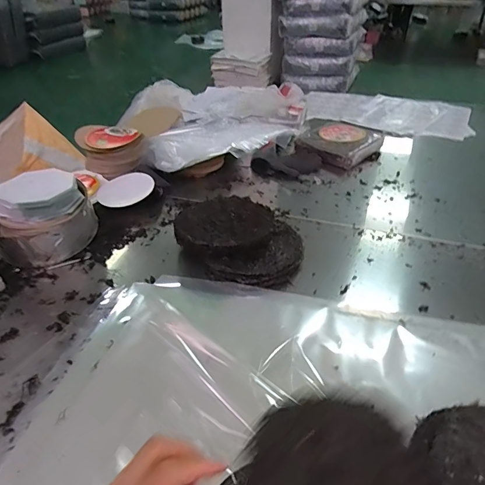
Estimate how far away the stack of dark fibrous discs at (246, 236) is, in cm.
81.4
